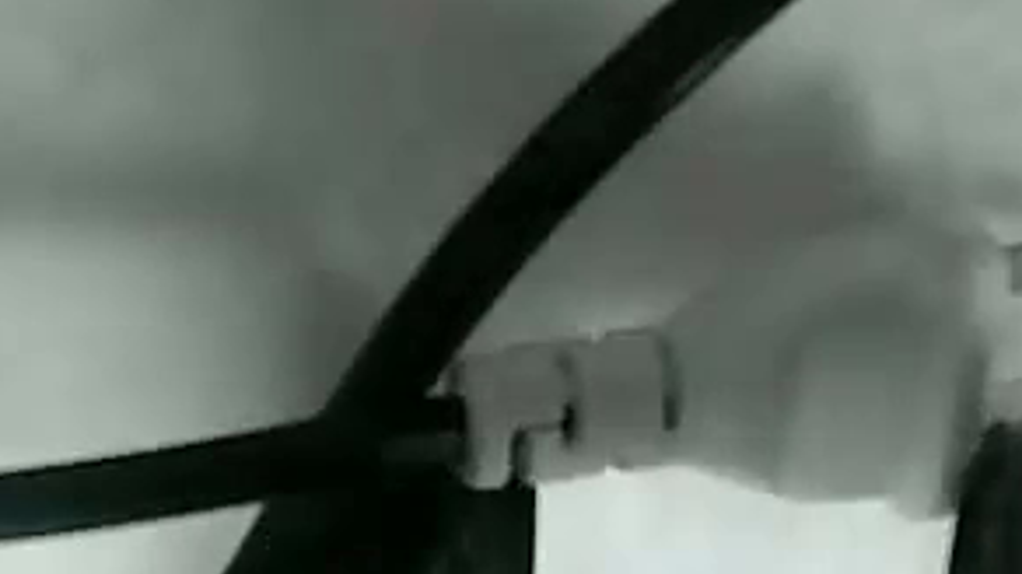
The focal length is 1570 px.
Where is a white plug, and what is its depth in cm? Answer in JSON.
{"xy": [810, 376], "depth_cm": 12.5}
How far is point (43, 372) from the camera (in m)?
0.11
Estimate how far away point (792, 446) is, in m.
0.13
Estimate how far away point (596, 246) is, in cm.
12.1
